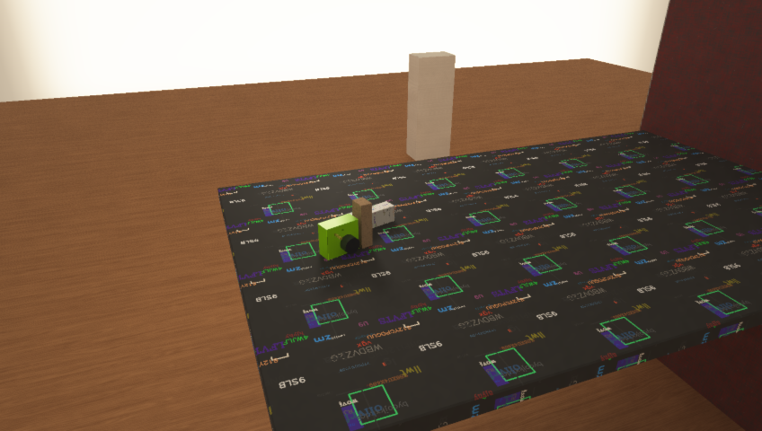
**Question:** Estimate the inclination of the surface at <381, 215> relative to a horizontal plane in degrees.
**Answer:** 89

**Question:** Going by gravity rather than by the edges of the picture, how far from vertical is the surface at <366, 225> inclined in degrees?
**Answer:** 0

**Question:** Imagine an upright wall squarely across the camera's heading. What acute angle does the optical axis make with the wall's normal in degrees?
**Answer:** 27

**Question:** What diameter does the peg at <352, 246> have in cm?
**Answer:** 2.8

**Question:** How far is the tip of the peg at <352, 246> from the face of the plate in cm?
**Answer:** 1.6

